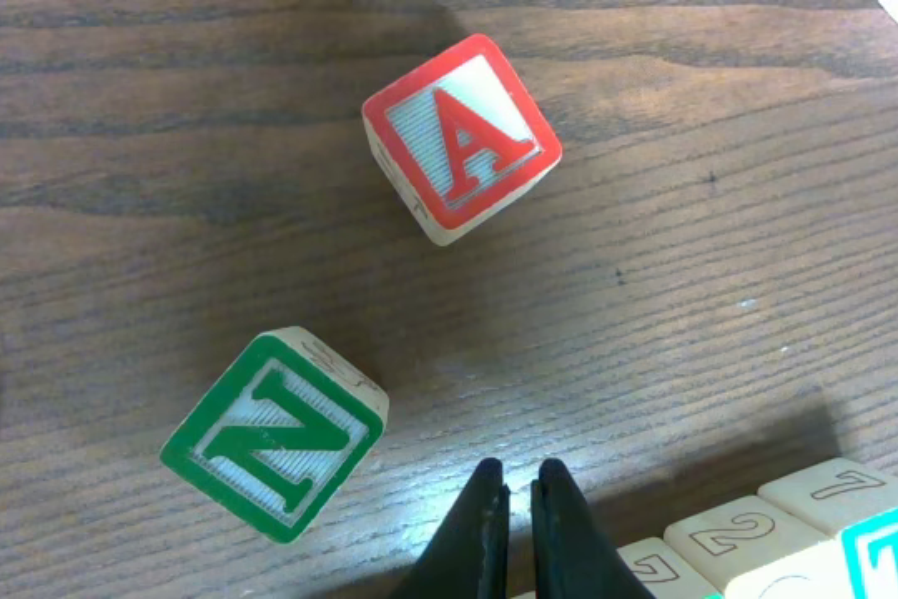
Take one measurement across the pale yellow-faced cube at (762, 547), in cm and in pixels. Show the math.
True size ≈ 3.7 cm
Edges: (671, 547), (837, 547)
Apparent size = 837 - 671 = 166 px
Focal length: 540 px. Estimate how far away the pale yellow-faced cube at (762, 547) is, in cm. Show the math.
Depth = focal length × true size / apparent size = 540 × 3.7 / 166 = 12.0 cm
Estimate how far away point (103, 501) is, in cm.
11.7
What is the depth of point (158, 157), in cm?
12.0
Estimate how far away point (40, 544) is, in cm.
11.5
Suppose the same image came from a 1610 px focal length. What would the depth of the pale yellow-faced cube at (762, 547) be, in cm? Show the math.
Depth = focal length × true size / apparent size = 1610 × 3.7 / 166 = 35.9 cm
